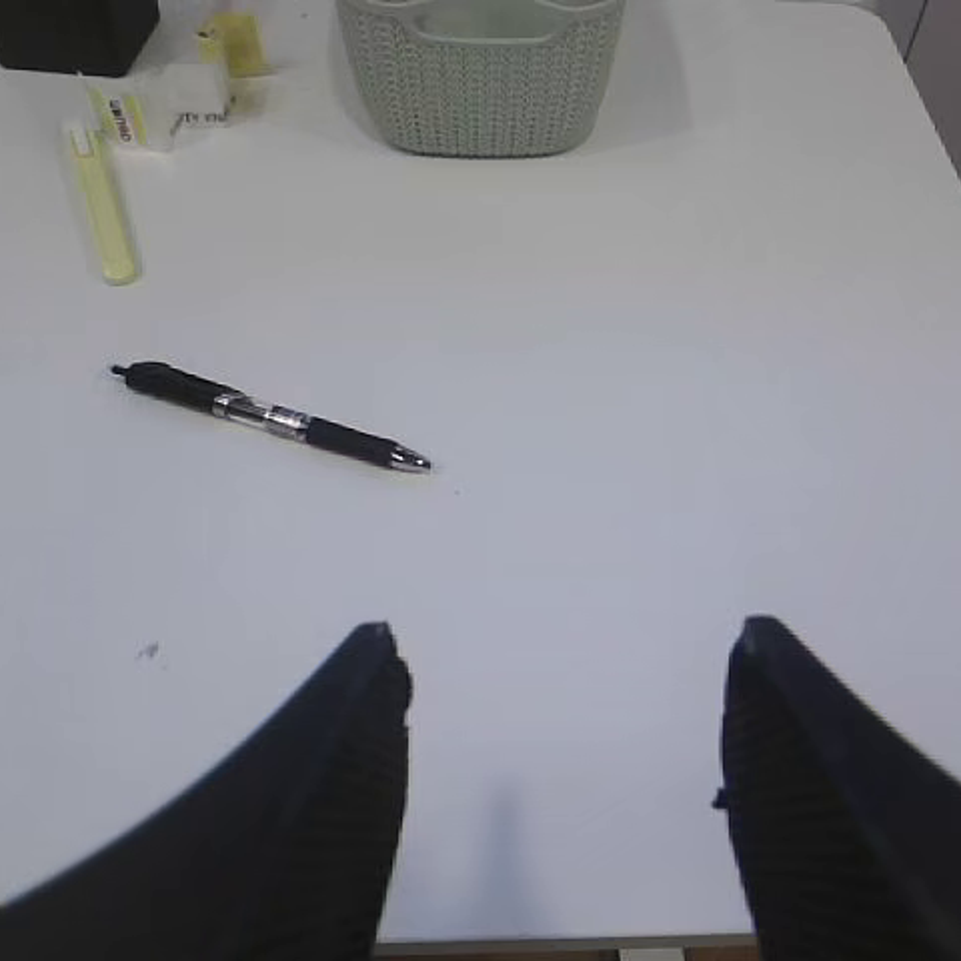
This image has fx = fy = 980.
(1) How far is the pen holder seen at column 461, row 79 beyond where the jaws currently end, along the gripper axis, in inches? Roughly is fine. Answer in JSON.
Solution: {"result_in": 17}
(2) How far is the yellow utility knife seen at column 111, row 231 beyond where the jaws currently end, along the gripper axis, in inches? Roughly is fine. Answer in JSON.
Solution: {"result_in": 15}
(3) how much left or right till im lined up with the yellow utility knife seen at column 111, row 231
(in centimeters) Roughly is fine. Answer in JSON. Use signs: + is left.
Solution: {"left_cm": 21}
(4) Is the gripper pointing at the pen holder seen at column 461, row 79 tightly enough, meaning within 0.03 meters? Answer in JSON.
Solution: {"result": false}
